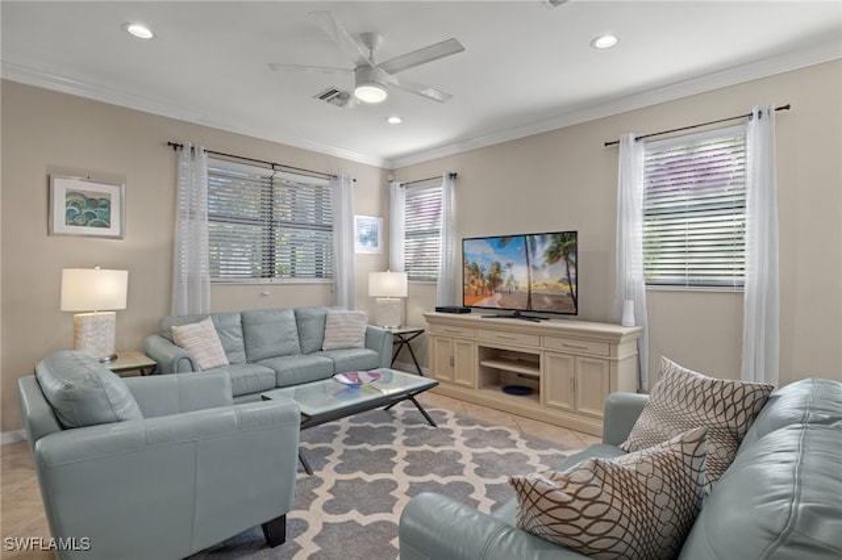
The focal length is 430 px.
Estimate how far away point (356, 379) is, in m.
3.346
